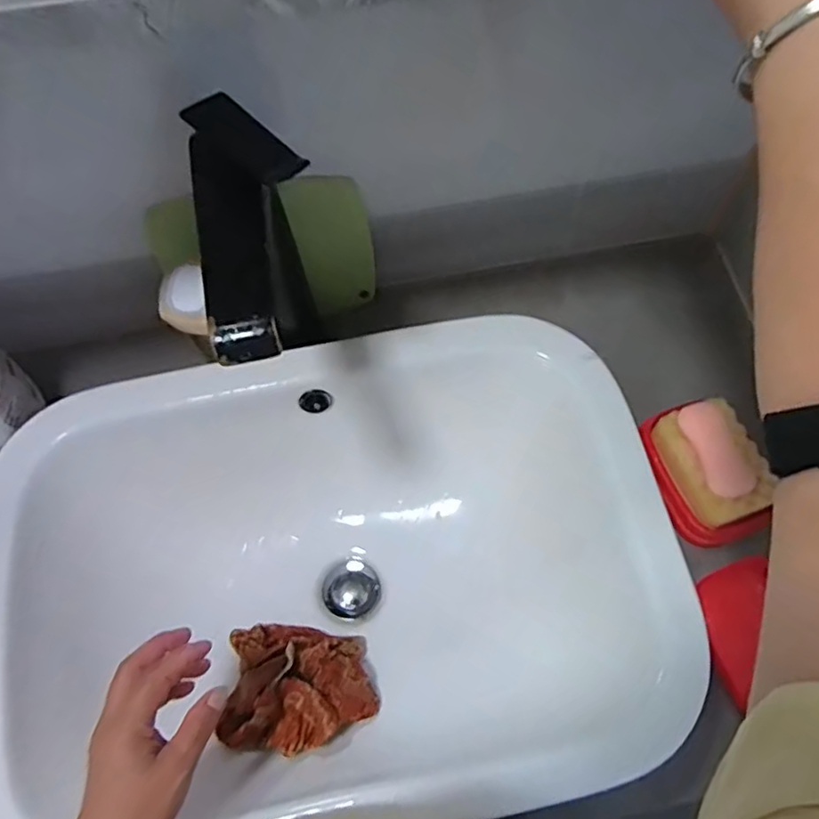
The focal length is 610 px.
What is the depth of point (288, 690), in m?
0.516
